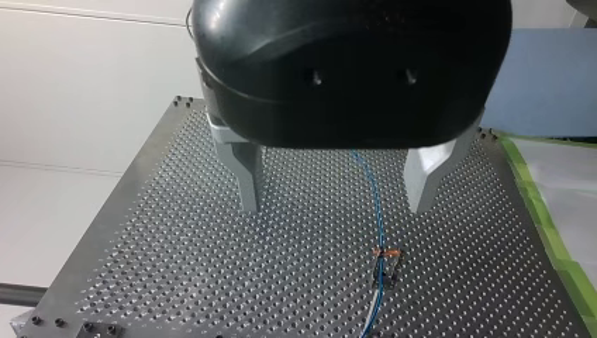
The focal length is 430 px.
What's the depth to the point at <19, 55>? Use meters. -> approximately 1.572 m
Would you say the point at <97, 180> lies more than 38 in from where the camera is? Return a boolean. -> true
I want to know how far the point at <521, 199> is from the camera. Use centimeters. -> approximately 87.8 cm
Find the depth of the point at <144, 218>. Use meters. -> approximately 0.739 m
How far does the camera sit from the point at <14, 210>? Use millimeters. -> approximately 1687 mm
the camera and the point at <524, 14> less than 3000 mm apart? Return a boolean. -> true
